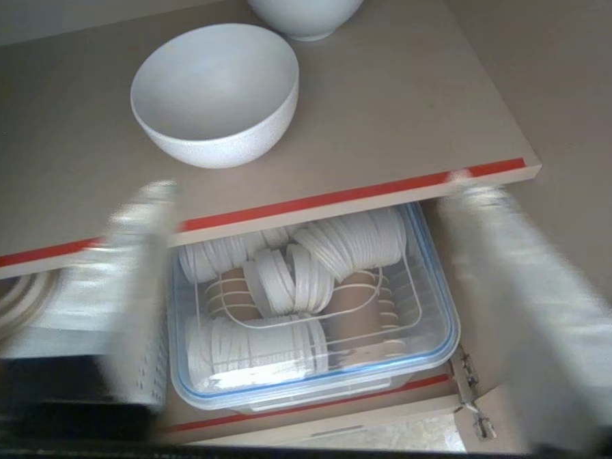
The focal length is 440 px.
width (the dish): 11.8cm
